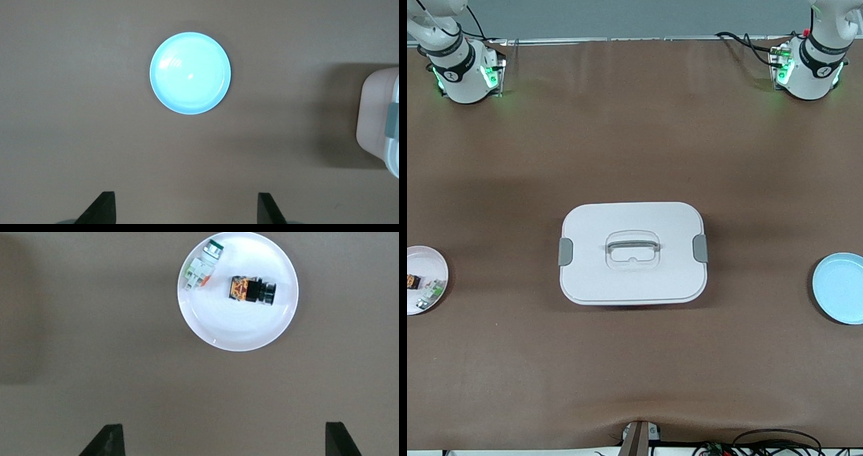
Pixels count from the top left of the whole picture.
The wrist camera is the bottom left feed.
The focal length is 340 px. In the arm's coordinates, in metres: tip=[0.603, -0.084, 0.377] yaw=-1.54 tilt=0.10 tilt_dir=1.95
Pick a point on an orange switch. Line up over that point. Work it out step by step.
Orange switch: pixel (254, 290)
Where the gripper would land: (259, 307)
Offset right in the image: about -0.006 m
Offset up in the image: about 0.029 m
Image right, in the arm's axes = (cos(yaw), sin(yaw)) = (cos(-1.54), sin(-1.54)) = (0.031, -1.000)
Image up, in the arm's axes = (-sin(yaw), cos(yaw)) = (1.000, 0.031)
Move = offset right * image right + offset up * image up = -0.006 * (0.031, -1.000) + 0.029 * (1.000, 0.031) = (0.029, 0.007) m
Target = tip + move = (0.603, -0.084) + (0.029, 0.007) = (0.632, -0.077) m
Length of the move = sqrt(0.029^2 + 0.007^2) = 0.030 m
Lined up before the move (within 0.02 m)? 0.030 >= 0.02, so no
